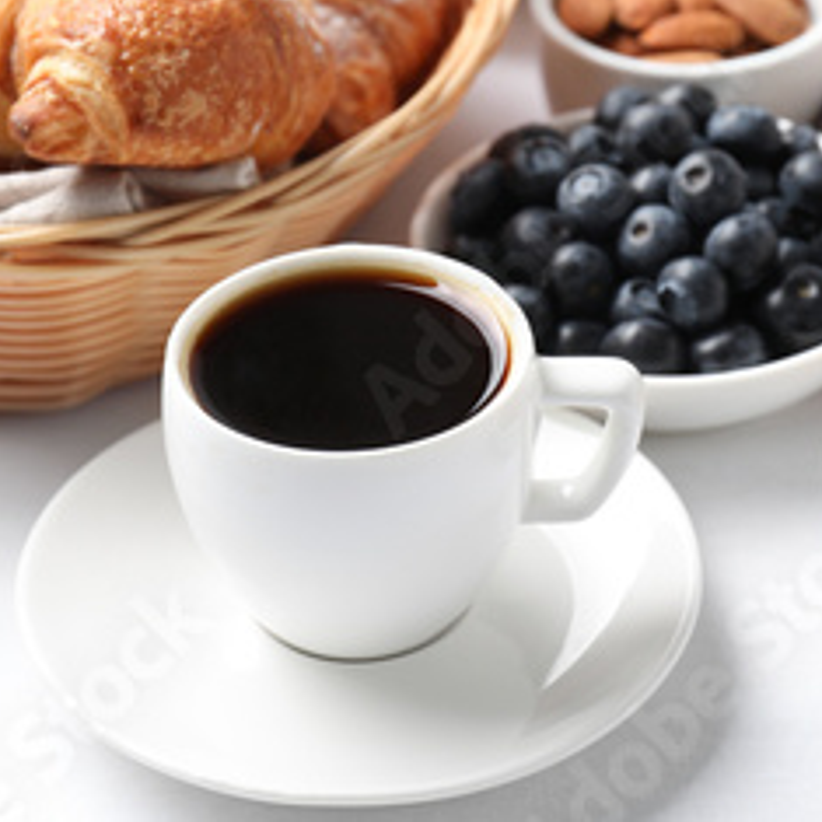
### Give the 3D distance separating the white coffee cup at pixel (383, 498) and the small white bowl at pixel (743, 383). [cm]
I get 11.3 cm.

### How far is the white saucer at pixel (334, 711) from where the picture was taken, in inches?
Roughly 22.6 in from the viewpoint.

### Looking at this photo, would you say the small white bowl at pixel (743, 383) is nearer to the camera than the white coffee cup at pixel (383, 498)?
no

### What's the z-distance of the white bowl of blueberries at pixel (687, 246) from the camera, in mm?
About 662 mm.

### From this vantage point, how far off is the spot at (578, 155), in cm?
Close to 68.5 cm.

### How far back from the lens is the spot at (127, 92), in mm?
Estimated at 620 mm.

